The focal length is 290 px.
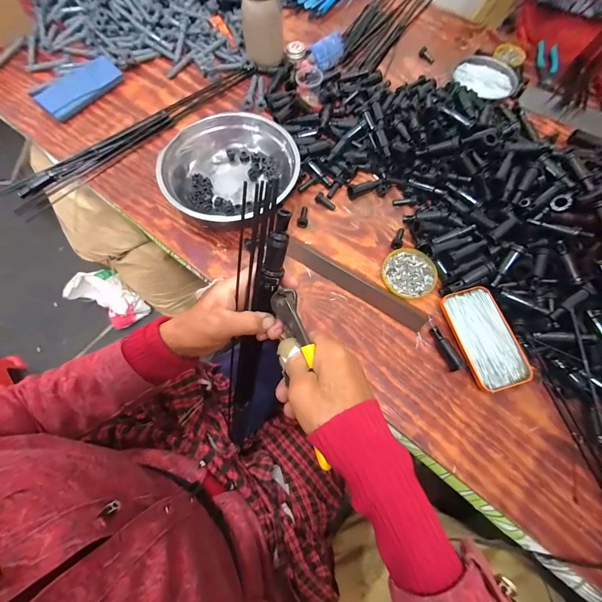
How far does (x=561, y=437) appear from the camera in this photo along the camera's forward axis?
1.272ft

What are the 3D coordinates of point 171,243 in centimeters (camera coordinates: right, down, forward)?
(-21.3, -9.4, 48.0)

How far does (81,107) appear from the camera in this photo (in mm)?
577

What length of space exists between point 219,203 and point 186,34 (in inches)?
17.96

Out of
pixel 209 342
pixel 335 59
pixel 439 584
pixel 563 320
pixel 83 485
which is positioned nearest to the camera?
pixel 439 584

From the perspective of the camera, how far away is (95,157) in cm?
53.1

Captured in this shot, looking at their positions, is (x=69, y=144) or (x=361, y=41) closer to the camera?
(x=69, y=144)

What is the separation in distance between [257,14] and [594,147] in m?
0.70

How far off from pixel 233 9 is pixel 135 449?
931mm

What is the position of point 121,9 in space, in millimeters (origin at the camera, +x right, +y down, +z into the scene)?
(-395, -642, 641)

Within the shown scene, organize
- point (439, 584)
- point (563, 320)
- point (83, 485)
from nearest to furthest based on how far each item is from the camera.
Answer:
point (439, 584) < point (83, 485) < point (563, 320)

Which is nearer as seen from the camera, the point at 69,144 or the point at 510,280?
the point at 510,280

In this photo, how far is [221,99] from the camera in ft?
1.98

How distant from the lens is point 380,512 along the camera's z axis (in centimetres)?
18.3

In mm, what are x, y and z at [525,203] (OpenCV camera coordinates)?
(350, -152, 454)

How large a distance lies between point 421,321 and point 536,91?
23.34 inches

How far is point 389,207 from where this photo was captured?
516mm

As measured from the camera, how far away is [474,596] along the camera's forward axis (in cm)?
16.5

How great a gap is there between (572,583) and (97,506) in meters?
0.54

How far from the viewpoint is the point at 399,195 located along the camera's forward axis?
20.62 inches

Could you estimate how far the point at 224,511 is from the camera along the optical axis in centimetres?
38.3

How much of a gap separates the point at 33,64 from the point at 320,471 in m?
1.01

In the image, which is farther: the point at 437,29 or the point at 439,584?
the point at 437,29
